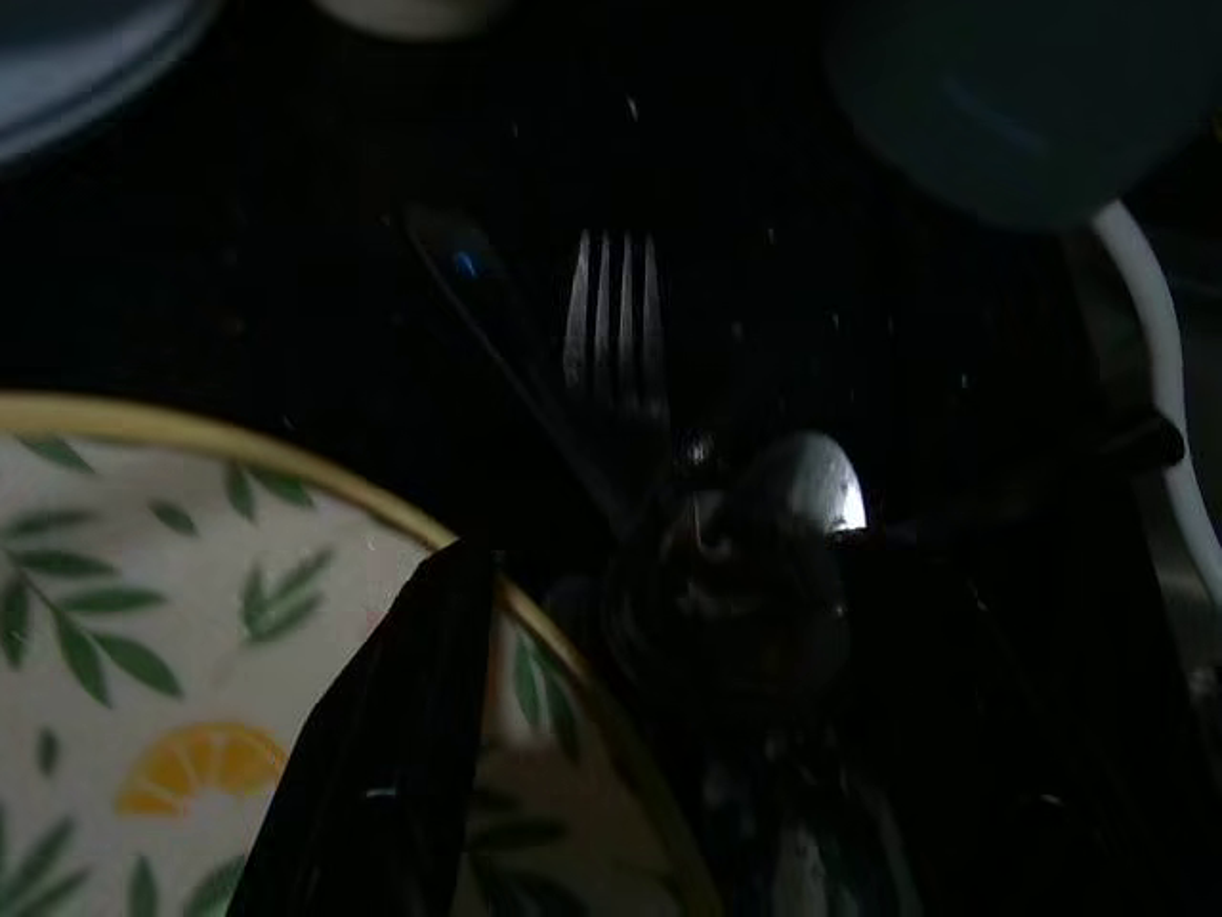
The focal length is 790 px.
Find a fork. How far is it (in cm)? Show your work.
Position in the image: (617, 373)
Edges: (566, 332), (663, 332)
Span in the image = 663 - 566 = 97 px
Real span ≈ 2.2 cm
Depth = focal length × real span / span in the image = 790 × 2.2 / 97 = 17.9 cm
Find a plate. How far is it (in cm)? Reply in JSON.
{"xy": [197, 572], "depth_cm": 11.2}
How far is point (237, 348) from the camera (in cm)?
15.0
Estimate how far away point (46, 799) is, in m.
0.106
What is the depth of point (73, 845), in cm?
10.5
